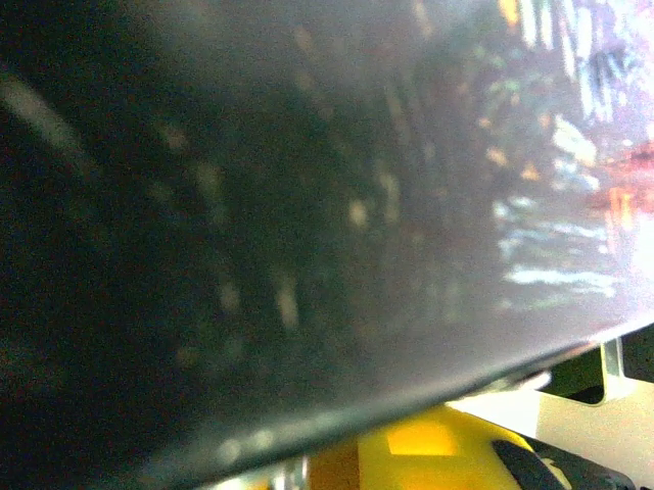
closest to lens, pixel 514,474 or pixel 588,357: pixel 514,474
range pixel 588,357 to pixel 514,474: 11 cm
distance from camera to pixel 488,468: 6 cm
